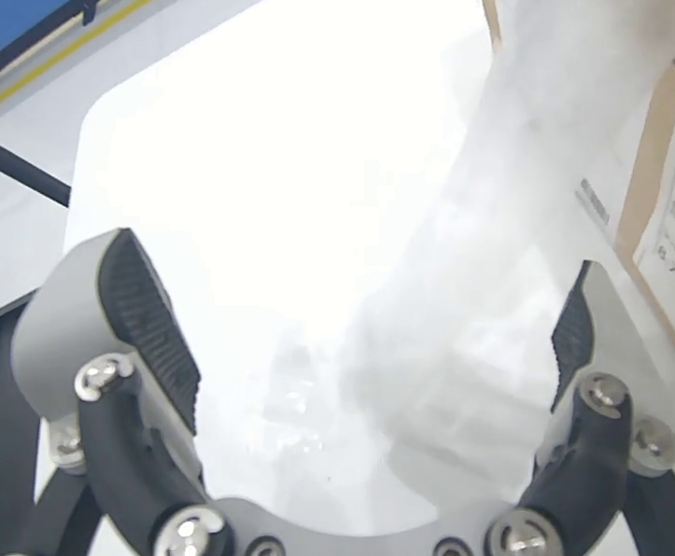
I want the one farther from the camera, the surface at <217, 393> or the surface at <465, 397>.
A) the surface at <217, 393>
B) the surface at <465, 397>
A

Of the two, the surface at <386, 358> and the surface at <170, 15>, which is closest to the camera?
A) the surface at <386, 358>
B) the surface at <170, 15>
A

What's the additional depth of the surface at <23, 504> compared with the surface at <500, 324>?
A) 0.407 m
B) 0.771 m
A

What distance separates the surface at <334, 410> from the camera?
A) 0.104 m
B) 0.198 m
B

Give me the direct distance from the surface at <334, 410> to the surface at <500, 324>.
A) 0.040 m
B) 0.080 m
B

